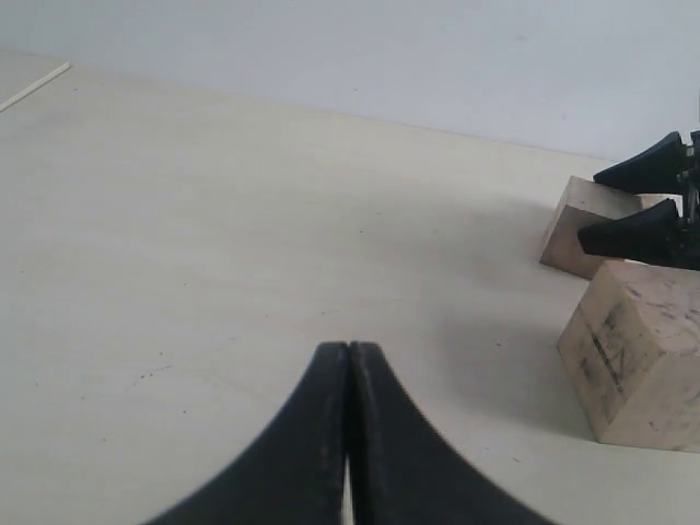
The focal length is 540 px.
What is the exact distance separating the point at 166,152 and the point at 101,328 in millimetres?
239

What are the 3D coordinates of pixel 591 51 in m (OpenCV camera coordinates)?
(0.271, -0.208, 0.606)

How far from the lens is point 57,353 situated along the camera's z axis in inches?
12.68

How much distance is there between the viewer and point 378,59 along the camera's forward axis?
2.086 feet

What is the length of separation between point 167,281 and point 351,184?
8.44 inches

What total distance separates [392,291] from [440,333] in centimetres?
5.1

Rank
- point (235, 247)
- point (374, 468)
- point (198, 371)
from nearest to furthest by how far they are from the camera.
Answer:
1. point (374, 468)
2. point (198, 371)
3. point (235, 247)

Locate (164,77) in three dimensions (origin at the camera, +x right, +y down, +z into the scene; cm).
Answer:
(-23.1, -20.3, 68.3)

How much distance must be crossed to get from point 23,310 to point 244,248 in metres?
0.152

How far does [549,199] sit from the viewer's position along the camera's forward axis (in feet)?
1.851

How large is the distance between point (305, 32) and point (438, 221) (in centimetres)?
29.3

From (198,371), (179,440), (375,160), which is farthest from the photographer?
(375,160)

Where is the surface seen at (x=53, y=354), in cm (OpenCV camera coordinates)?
(-17.4, 6.9, 32.1)

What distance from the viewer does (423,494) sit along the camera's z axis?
0.065 metres

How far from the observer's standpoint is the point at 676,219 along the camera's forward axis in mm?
354

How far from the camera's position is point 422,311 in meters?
0.391

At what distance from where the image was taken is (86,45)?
67.7 cm

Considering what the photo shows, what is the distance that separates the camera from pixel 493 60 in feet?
2.041

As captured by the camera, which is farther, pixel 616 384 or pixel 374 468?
pixel 616 384

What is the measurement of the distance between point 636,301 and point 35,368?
337mm

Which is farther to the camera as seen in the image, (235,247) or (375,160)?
(375,160)

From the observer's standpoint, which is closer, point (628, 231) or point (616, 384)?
point (616, 384)

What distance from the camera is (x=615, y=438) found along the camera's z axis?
30.8 cm
